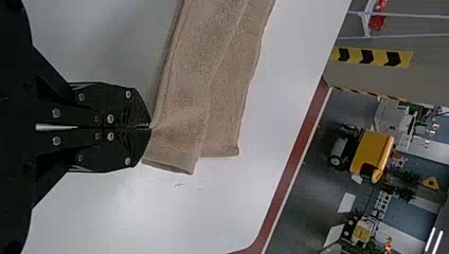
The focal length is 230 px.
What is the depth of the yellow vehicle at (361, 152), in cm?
362.6
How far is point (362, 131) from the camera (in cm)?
366.3
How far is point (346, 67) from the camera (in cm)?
217.8
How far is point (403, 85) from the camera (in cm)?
205.4
